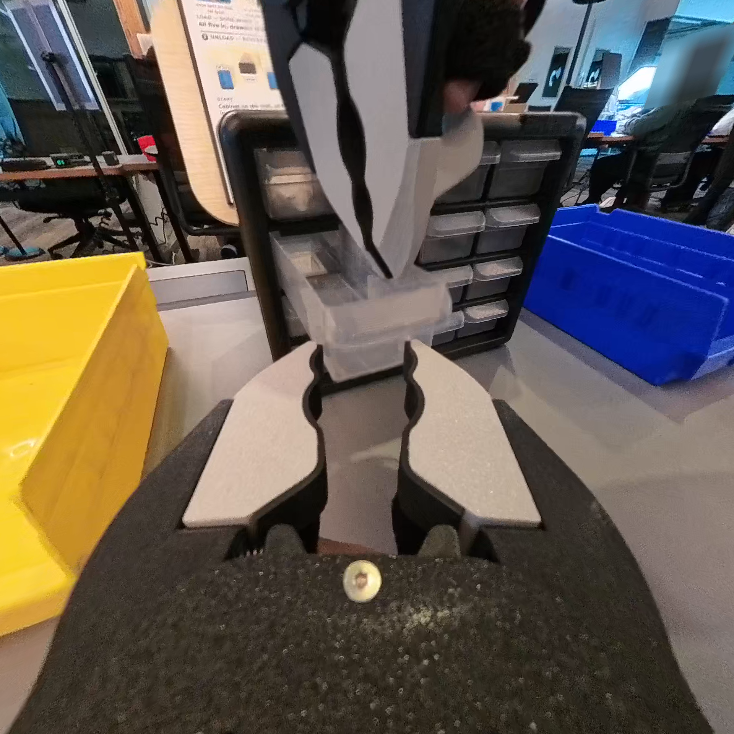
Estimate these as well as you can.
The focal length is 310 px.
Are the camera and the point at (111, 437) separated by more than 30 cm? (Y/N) N
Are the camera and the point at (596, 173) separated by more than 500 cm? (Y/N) N
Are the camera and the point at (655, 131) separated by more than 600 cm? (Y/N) N
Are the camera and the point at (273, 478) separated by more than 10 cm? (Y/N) N
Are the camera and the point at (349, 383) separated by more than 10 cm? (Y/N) Y
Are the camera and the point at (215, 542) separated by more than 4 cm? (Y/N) Y
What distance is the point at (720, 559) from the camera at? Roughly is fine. 19 cm
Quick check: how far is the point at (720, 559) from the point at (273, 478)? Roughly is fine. 28 cm
